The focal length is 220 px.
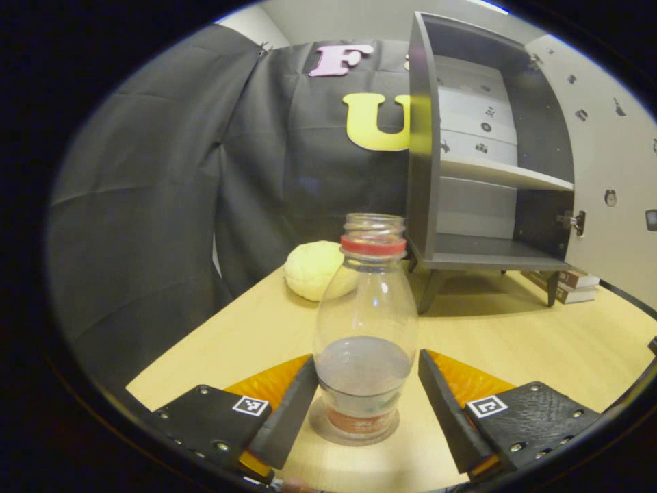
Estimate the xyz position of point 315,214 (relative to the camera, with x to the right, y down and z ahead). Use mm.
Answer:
(-55, -141, 850)

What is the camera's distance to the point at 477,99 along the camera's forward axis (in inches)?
19.11

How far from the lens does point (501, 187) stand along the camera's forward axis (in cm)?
52.0

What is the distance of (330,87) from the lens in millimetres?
735

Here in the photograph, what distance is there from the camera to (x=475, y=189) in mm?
543

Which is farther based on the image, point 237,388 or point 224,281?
point 224,281

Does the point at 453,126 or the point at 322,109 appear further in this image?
the point at 322,109

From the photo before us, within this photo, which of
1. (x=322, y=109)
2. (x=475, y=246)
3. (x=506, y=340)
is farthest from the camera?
(x=322, y=109)

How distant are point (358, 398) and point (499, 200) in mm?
737

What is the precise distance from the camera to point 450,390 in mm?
77

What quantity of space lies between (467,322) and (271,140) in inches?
37.95

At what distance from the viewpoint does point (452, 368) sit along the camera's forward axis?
9.8 centimetres

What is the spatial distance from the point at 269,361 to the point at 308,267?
0.23 meters

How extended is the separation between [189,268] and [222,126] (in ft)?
2.28

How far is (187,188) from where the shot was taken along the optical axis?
68.6cm

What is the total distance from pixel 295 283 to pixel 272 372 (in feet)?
1.13

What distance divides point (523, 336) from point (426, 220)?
349 mm

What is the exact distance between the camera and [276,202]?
2.800ft

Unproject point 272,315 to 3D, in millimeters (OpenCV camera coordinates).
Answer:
(-120, 159, 425)

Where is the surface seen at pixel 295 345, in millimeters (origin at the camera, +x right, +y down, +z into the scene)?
(-63, 186, 332)

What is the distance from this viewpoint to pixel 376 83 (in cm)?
71.0

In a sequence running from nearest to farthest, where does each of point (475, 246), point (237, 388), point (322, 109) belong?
point (237, 388)
point (475, 246)
point (322, 109)
